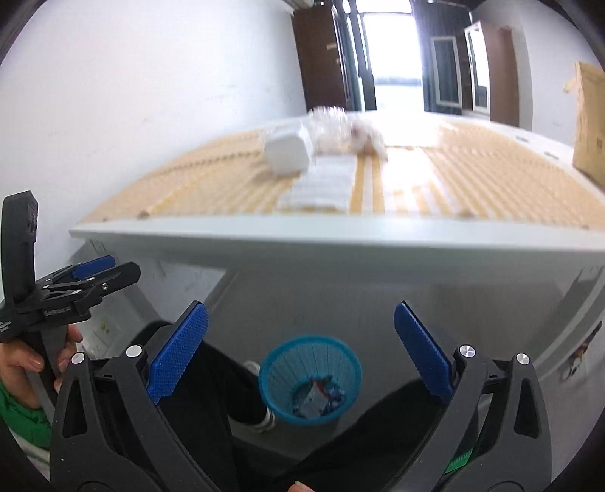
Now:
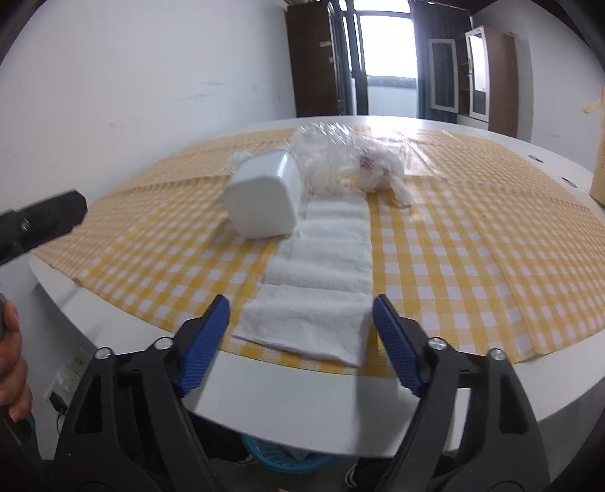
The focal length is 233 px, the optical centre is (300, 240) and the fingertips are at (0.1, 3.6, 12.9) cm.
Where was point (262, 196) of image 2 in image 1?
[289, 147]
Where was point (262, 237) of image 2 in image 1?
[288, 173]
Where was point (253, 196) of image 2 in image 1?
[283, 147]
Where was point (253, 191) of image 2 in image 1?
[284, 145]
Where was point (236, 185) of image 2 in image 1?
[273, 142]
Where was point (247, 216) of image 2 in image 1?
[279, 159]
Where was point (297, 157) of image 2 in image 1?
[309, 130]
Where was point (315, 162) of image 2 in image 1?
[321, 133]
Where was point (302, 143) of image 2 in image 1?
[312, 122]
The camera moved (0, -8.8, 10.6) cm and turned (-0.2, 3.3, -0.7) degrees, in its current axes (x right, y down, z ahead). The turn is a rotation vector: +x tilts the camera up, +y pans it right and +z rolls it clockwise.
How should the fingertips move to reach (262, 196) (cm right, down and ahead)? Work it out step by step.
In image 1: (289, 147)
Lens distortion: too large to triangulate
Estimated depth ≈ 17.4 cm
Right of the camera = (x - centre x) * depth / focal length = (262 - 300) * 17.4 / 233 = -2.8 cm
Down from the camera = (y - centre y) * depth / focal length = (196 - 240) * 17.4 / 233 = -3.3 cm
Offset = (right, down, depth) - fingertips = (-2.8, -3.3, 17.4) - (0.1, 3.6, 12.9) = (-2.9, -6.9, 4.5) cm
Between the fingers? no
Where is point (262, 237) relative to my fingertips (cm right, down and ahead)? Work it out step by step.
In image 1: (288, 173)
Lens distortion: small
Corrected for the turn = (288, 173) rotated by (0.2, -3.3, 0.7) degrees = (275, 172)
Disparity in y = 172 - 237 = -65 px
Pixels from centre = 172 - 240 = -68 px
Depth = (focal length * move down - pixels from centre * move ahead) / disparity = (233 * (-8.8) - (-68) * 10.6) / (-65) = (-2050.4 - (-720.8)) / (-65) = -1329.6 / (-65) = 20.5 cm
Right of the camera = (x - centre x) * depth / focal length = (262 - 300) * 20.5 / 233 = -3.3 cm
Down from the camera = (y - centre y) * depth / focal length = (237 - 240) * 20.5 / 233 = -0.3 cm
Offset = (right, down, depth) - fingertips = (-3.3, -0.3, 20.5) - (0.1, 3.6, 12.9) = (-3.4, -3.9, 7.6) cm
Between the fingers? no
